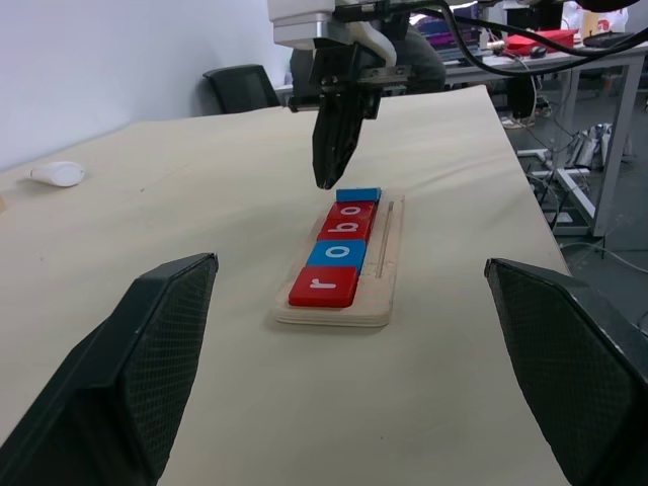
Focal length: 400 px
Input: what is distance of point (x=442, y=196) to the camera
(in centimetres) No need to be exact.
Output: About 32 cm
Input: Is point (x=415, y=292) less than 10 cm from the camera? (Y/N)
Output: N
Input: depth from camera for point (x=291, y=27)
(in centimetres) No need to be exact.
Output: About 24 cm
